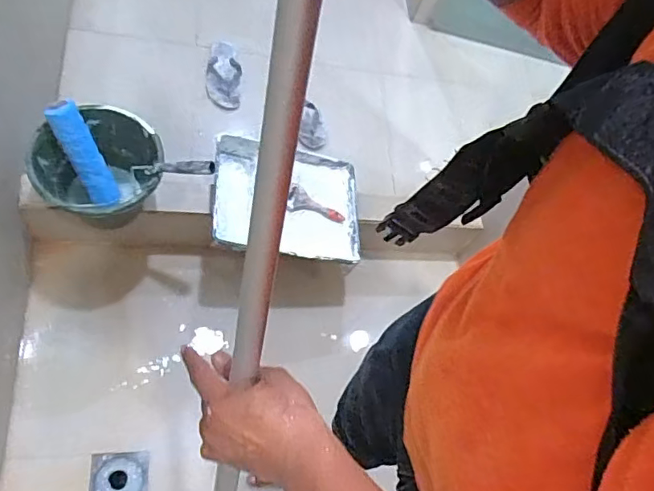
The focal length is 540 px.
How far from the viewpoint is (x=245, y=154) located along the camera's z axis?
1310mm

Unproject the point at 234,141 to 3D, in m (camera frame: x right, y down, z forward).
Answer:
(-0.221, -0.247, 1.273)

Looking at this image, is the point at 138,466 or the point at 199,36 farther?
the point at 199,36

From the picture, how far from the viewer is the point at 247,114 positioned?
1.554 m

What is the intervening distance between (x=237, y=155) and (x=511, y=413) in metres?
1.098

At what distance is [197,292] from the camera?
1309 mm

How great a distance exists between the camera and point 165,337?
1.258 metres

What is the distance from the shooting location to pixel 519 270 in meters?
0.323

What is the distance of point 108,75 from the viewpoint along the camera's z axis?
156.1cm

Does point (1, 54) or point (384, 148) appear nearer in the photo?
point (1, 54)

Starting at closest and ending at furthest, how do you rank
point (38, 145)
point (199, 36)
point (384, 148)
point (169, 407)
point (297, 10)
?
point (297, 10) → point (38, 145) → point (169, 407) → point (199, 36) → point (384, 148)

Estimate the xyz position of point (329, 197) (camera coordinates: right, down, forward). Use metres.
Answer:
(0.006, -0.118, 1.324)

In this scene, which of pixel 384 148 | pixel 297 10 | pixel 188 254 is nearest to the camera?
pixel 297 10

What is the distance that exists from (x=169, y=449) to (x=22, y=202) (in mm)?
631

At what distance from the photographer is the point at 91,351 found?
1186 millimetres

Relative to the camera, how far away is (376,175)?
1.719 metres

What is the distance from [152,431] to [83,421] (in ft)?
0.475

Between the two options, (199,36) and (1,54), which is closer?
(1,54)

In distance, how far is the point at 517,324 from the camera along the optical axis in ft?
1.035

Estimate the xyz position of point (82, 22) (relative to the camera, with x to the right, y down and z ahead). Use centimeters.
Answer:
(-67.8, -61.8, 149.0)

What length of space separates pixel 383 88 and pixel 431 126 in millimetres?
212

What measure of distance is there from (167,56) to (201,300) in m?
0.780

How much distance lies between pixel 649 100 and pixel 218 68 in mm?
1531
